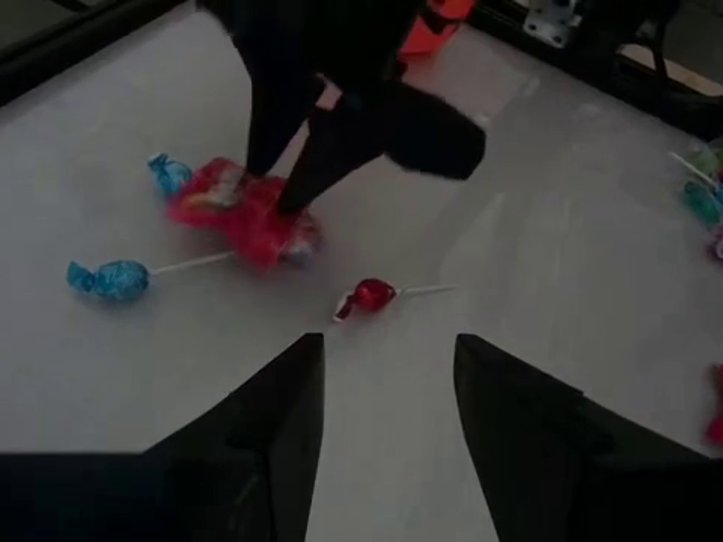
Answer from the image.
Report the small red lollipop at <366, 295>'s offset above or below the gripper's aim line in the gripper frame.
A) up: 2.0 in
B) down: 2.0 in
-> B)
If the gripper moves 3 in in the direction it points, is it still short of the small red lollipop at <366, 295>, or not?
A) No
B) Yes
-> B)
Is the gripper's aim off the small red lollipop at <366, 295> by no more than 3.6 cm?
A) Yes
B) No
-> B)
